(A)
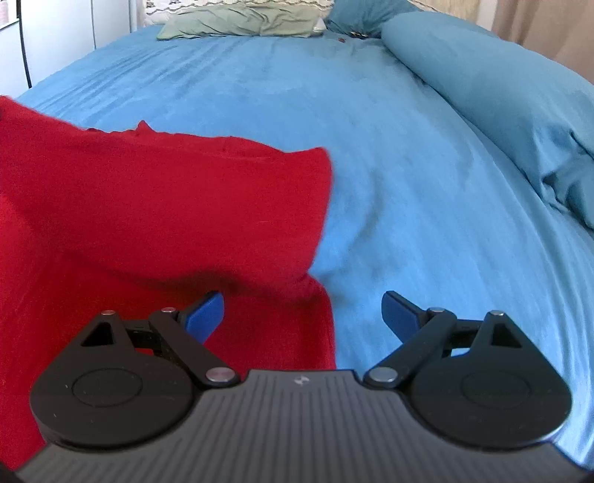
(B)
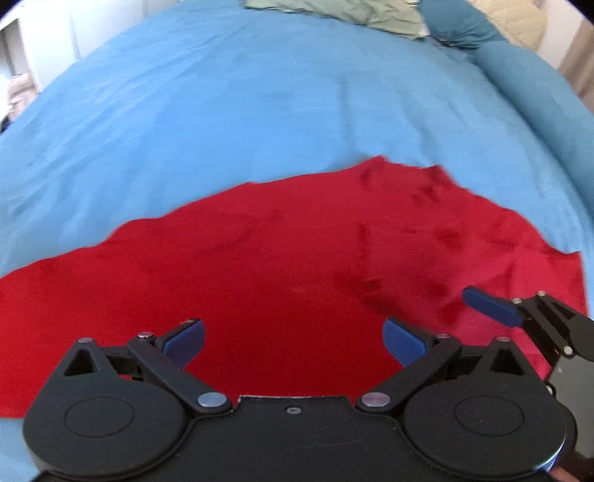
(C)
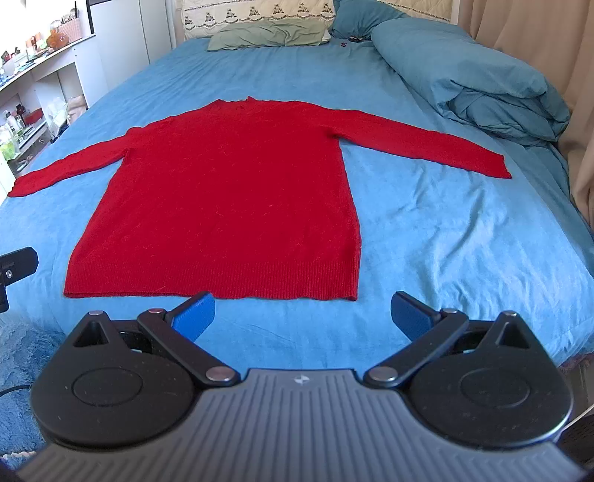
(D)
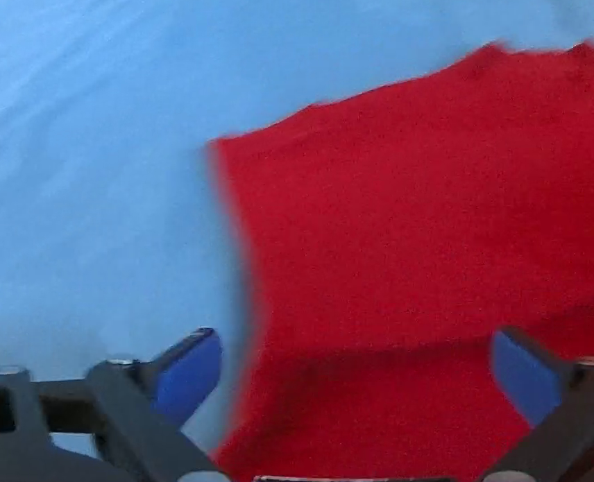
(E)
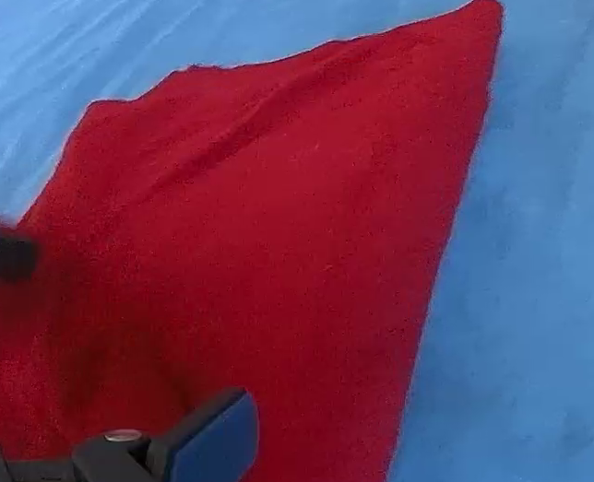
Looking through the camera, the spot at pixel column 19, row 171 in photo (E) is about 46.6 centimeters away.
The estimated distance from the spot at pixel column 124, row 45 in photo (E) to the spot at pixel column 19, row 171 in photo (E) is 14.8 centimeters.
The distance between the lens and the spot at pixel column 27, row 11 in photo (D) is 48.8 centimeters.
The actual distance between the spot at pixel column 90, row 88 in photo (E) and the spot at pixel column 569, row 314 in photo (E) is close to 40.9 centimeters.
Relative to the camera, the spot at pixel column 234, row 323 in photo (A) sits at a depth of 14.2 centimeters.
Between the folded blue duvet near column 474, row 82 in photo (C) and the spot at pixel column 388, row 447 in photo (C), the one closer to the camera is the spot at pixel column 388, row 447 in photo (C).
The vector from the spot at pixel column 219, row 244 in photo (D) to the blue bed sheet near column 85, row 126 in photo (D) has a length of 16.4 centimeters.
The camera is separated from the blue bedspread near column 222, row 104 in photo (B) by 29.1 centimeters.
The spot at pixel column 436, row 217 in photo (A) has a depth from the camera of 23.8 centimeters.
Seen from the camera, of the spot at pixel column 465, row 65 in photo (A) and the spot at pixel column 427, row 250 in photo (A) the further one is the spot at pixel column 465, row 65 in photo (A).
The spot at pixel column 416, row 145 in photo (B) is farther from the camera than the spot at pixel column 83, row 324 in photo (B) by 16.2 centimeters.
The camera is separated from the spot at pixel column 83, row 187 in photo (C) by 50.4 centimeters.
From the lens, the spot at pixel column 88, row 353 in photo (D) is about 22.4 centimeters away.
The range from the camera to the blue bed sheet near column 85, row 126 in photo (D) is 34.1 centimeters.
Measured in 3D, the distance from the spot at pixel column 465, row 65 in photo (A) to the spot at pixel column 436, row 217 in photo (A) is 40.9 centimeters.
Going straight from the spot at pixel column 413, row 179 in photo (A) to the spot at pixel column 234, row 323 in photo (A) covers 23.5 centimeters.
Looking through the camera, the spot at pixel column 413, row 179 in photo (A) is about 27.9 centimeters away.
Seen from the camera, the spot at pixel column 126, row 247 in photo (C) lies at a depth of 37.9 centimeters.
